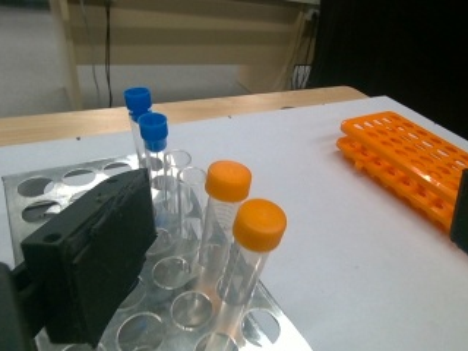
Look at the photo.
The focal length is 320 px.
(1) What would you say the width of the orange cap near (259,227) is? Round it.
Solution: 2 centimetres
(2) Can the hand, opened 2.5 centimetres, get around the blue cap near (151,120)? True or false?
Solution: true
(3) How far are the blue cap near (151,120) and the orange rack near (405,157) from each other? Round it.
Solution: 30 centimetres
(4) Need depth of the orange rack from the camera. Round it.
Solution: 37 centimetres
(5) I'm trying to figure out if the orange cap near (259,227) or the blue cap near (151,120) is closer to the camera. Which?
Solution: the orange cap
